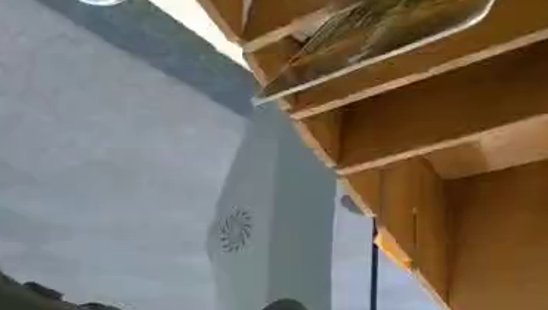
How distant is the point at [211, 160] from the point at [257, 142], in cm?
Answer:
~95.9 cm
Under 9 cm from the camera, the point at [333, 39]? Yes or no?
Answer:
no
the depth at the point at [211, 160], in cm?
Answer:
~238.7 cm
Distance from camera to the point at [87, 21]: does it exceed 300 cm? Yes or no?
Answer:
no
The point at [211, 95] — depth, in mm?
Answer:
~1949 mm
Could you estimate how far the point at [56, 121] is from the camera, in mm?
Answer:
~2209 mm
